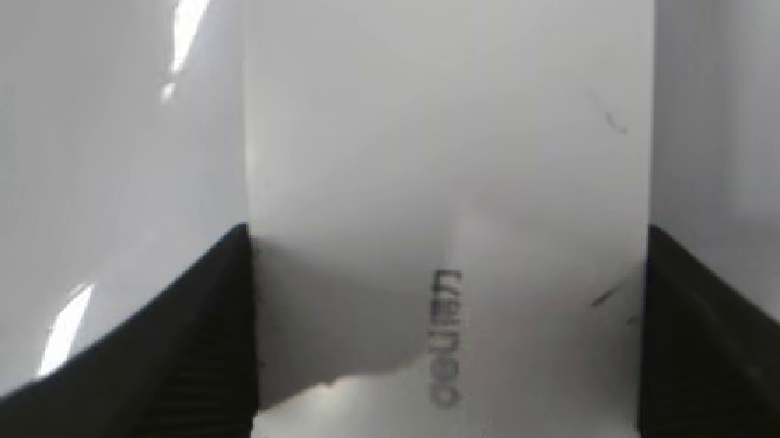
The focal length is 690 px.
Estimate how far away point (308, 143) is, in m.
0.10
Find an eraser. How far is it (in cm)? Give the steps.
Position in the image: (450, 136)
Opposite edges: (249, 191), (649, 191)
Span in the image = 649 - 249 = 400 px
True span: about 6.0 cm
Distance = focal length * true span / span in the image = 690 * 6.0 / 400 = 10.3 cm
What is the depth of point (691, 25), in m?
0.12
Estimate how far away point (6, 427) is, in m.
0.06
